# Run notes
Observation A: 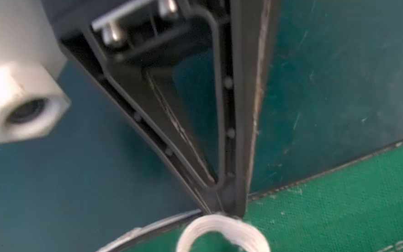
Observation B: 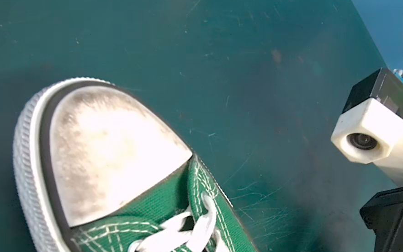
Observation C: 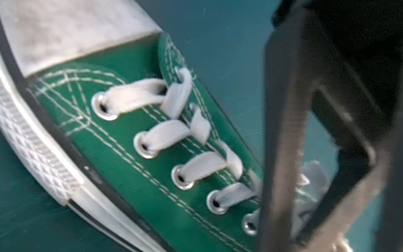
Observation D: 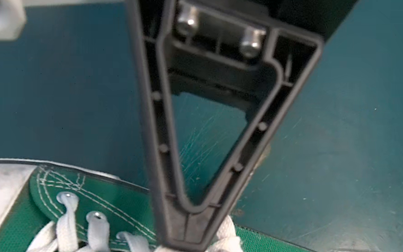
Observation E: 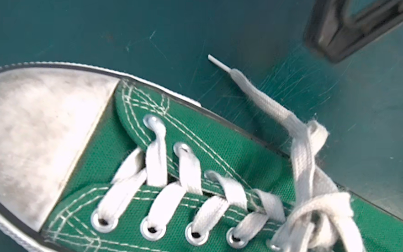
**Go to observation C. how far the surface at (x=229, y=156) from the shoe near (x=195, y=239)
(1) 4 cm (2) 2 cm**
1

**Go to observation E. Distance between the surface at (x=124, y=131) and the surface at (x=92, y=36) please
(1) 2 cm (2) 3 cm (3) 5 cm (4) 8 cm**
4

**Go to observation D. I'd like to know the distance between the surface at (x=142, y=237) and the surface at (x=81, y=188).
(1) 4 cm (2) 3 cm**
1

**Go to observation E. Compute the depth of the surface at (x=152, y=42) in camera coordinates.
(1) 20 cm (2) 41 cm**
1

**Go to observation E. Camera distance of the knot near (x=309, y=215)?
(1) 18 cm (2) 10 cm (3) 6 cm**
2

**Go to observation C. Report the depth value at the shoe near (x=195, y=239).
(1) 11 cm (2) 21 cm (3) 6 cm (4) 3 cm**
1

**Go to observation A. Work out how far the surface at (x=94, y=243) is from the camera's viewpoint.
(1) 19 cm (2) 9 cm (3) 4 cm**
1

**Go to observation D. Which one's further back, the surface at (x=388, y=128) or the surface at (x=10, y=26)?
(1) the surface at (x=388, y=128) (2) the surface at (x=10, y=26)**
1

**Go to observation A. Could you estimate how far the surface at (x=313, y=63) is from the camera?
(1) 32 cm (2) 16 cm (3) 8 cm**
2

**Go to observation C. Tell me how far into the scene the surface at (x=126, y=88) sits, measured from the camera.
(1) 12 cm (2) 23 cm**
1

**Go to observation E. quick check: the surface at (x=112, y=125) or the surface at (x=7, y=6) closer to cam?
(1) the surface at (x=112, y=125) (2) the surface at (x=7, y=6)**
1

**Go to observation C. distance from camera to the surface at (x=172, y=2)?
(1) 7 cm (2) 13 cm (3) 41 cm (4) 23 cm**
4

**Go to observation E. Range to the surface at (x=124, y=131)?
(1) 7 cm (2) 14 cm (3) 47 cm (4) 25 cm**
2

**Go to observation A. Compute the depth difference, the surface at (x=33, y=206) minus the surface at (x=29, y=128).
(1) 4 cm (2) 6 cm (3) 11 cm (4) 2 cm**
2

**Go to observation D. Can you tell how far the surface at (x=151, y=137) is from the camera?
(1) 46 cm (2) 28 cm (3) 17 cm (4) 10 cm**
4

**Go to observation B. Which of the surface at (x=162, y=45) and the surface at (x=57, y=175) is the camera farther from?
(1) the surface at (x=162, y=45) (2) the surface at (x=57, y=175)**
1

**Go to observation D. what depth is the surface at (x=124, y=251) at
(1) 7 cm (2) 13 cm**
2

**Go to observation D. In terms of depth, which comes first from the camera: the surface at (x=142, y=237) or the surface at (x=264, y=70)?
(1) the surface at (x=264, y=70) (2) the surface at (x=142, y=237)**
1

